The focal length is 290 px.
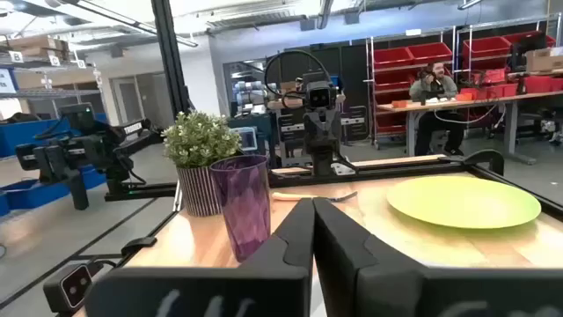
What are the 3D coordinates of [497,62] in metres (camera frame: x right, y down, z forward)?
(2.523, -1.148, 3.323)

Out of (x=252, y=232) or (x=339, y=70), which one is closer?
(x=252, y=232)

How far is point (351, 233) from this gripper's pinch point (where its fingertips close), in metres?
0.036

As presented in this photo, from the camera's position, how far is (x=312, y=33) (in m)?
4.834

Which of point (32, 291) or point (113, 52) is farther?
point (113, 52)

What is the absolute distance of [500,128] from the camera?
3458 millimetres

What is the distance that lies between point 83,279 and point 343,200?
1.612 feet

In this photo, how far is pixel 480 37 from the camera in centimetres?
354.7

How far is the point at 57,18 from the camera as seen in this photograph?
4004 mm

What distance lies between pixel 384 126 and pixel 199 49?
132.38 inches

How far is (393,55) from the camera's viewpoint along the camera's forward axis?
3644 millimetres

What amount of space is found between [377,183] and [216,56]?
4.961 m

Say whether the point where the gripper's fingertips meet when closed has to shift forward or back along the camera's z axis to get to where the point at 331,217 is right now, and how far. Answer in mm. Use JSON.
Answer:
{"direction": "back", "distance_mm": 22}

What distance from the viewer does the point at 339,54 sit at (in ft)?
12.561

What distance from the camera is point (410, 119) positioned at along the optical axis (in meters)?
3.071

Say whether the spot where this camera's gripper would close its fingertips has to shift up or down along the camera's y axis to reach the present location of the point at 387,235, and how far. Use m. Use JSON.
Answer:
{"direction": "down", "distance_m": 0.108}

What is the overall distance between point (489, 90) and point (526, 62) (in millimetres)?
710

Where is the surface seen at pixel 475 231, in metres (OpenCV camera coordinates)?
(0.313, 0.114, 0.459)

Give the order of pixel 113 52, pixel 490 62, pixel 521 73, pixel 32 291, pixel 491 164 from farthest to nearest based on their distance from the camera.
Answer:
pixel 113 52
pixel 490 62
pixel 521 73
pixel 32 291
pixel 491 164

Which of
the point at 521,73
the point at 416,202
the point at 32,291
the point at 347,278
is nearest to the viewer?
the point at 347,278

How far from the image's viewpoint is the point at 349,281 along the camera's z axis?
0.063 m

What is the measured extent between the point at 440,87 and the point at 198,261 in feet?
10.910

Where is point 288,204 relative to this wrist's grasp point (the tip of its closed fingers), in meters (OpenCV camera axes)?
(0.001, 0.083, 0.547)

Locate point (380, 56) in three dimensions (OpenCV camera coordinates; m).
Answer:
(1.264, -1.344, 3.684)

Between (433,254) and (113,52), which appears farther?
(113,52)

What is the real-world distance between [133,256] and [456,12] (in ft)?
17.270

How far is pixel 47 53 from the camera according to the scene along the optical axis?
110.33 inches
